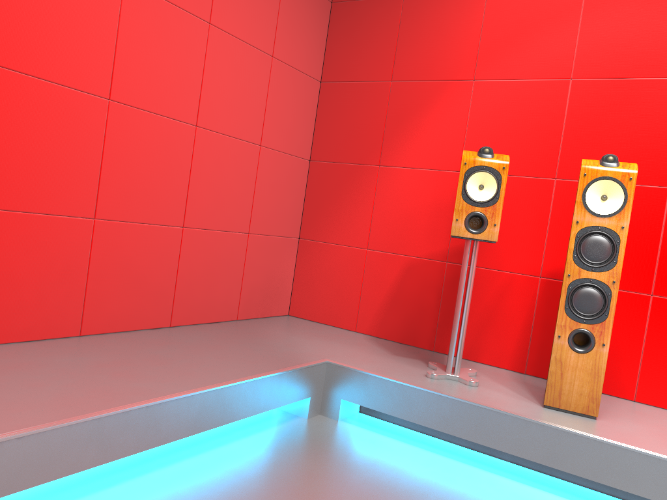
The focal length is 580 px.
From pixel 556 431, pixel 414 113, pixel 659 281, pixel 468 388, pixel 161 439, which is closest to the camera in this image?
pixel 161 439

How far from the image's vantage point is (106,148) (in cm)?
242

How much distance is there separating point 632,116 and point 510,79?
2.05 feet

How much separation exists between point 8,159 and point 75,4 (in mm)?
653

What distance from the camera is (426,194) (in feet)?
10.7

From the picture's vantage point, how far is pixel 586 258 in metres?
2.29

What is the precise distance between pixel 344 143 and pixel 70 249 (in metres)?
1.78

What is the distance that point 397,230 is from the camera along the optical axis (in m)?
3.34

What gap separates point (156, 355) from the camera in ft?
7.57

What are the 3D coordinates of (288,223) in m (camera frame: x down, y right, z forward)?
(-0.16, -0.28, 3.58)

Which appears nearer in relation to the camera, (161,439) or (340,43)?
(161,439)

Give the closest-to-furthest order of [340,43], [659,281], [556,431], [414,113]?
1. [556,431]
2. [659,281]
3. [414,113]
4. [340,43]

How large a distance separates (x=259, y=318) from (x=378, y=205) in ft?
3.21

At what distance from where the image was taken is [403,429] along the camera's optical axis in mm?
2599

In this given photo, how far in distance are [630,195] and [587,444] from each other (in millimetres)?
954

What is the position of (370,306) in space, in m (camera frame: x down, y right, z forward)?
(0.33, 0.22, 3.41)

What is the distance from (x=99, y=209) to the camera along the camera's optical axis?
2431 mm

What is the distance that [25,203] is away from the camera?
2161 millimetres

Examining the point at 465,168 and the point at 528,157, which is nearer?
the point at 465,168

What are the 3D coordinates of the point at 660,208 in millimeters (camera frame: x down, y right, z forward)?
(-190, 1502, 2651)

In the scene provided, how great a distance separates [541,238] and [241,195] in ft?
5.23

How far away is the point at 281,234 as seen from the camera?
3.53 metres

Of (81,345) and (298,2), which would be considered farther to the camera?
(298,2)
